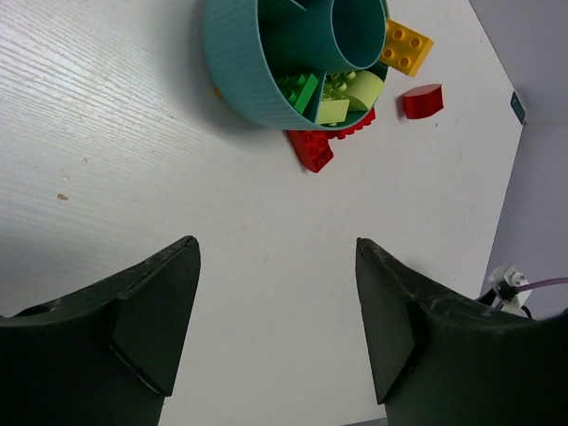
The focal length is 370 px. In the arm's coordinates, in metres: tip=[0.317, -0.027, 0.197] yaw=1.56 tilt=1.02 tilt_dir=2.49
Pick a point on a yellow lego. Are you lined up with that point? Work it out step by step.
Yellow lego: pixel (406, 47)
Where the gripper would land if lowered vertically: (118, 203)
Error right in the image ≈ 0.186 m
Error up in the image ≈ 0.124 m
Image right, in the arm's axes = (cos(yaw), sin(yaw)) = (cos(1.56), sin(1.56)) = (0.011, 1.000)
Image up, in the arm's axes = (-sin(yaw), cos(yaw)) = (-1.000, 0.011)
Move = error right * image right + error up * image up = 0.186 * (0.011, 1.000) + 0.124 * (-1.000, 0.011) = (-0.122, 0.187) m
New position = tip + move = (0.317, -0.027) + (-0.122, 0.187) = (0.195, 0.160) m
Distance to move = sqrt((-0.122)^2 + 0.187^2) = 0.223 m
Lined up (within 0.02 m)? 0.223 >= 0.02, so no
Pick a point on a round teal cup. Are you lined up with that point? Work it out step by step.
Round teal cup: pixel (241, 65)
Where the gripper would land if lowered vertically: (118, 203)
Error right in the image ≈ 0.063 m
Error up in the image ≈ 0.100 m
Image right, in the arm's axes = (cos(yaw), sin(yaw)) = (cos(1.56), sin(1.56)) = (0.011, 1.000)
Image up, in the arm's axes = (-sin(yaw), cos(yaw)) = (-1.000, 0.011)
Move = error right * image right + error up * image up = 0.063 * (0.011, 1.000) + 0.100 * (-1.000, 0.011) = (-0.099, 0.064) m
New position = tip + move = (0.317, -0.027) + (-0.099, 0.064) = (0.218, 0.037) m
Distance to move = sqrt((-0.099)^2 + 0.064^2) = 0.118 m
Lined up (within 0.02 m)? 0.118 >= 0.02, so no
